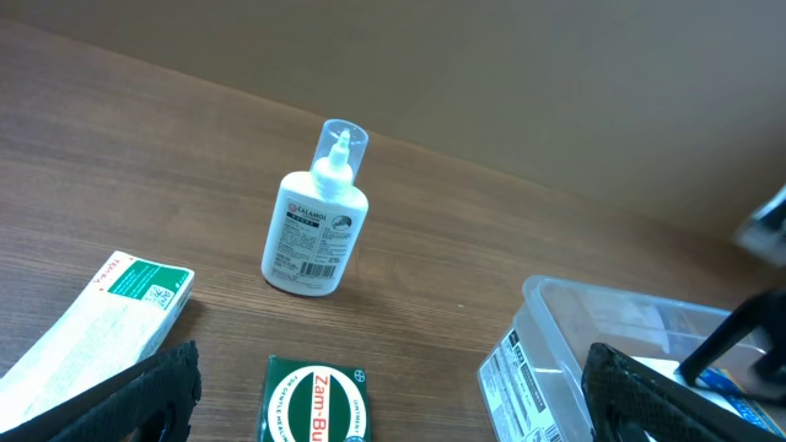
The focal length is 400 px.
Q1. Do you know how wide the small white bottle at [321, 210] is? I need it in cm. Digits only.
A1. 6.1

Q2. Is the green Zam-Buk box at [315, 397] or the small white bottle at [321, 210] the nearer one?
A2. green Zam-Buk box

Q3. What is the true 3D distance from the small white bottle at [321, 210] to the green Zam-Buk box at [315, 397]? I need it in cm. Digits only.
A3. 11.4

